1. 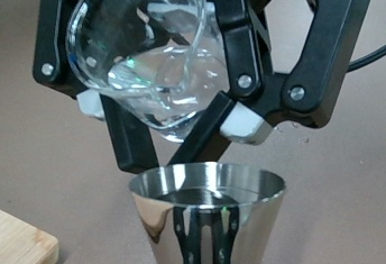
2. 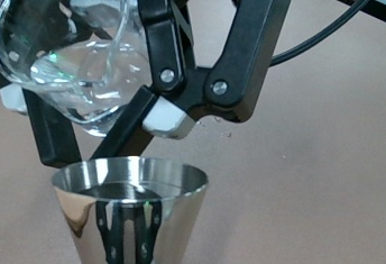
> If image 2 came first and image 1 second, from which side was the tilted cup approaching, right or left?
left
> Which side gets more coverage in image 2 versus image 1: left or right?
right
